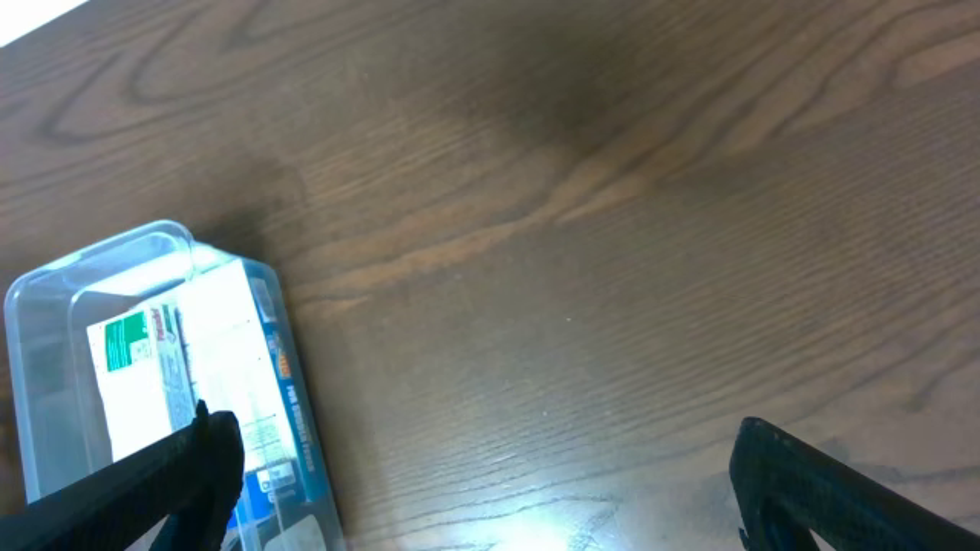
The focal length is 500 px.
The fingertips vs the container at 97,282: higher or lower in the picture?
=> lower
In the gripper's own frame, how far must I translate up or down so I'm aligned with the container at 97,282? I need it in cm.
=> 6.7 down
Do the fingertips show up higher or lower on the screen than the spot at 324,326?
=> lower
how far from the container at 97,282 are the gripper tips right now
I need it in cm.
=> 34.0
